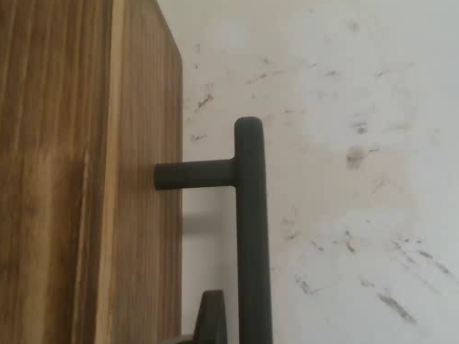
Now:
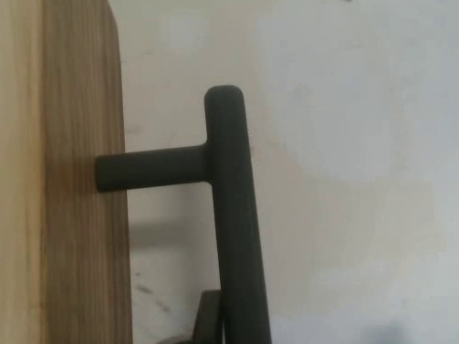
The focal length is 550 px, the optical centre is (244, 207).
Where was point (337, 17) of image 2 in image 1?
out of view
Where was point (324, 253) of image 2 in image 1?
out of view
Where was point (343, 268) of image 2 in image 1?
out of view
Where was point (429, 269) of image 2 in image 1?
out of view
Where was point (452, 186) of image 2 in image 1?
out of view
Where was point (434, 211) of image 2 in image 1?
out of view
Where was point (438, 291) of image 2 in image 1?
out of view
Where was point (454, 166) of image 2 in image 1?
out of view
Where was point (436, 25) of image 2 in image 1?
out of view
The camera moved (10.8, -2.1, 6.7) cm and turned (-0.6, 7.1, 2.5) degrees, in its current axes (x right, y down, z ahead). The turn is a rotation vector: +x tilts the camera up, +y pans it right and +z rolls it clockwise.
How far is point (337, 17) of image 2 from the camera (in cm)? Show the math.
Match in image 1: out of view, so can't triangulate
Depth by eye: about 29.5 cm
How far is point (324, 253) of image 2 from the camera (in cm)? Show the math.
Match in image 1: out of view, so can't triangulate
Depth by eye: about 26.0 cm
